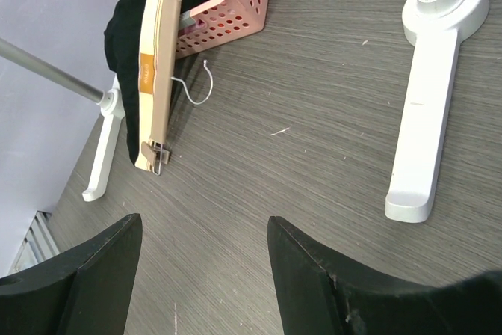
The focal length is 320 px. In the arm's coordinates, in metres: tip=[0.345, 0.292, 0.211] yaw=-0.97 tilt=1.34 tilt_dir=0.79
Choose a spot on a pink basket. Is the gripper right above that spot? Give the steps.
Pink basket: pixel (227, 20)
Spot straight below the gripper: (343, 269)
Offset right in the image: about -0.077 m
Offset up in the image: about 0.312 m
Image right, in the arm's axes = (cos(yaw), sin(yaw)) = (cos(-0.97), sin(-0.97)) = (0.565, -0.825)
Image up, in the arm's axes = (-sin(yaw), cos(yaw)) = (0.825, 0.565)
Move = offset right * image right + offset up * image up = -0.077 * (0.565, -0.825) + 0.312 * (0.825, 0.565) = (0.214, 0.240) m
New position = tip + move = (0.345, 0.292) + (0.214, 0.240) = (0.559, 0.532) m
Distance to move = sqrt(0.214^2 + 0.240^2) = 0.322 m
Lined up (within 0.02 m)? 0.322 >= 0.02, so no
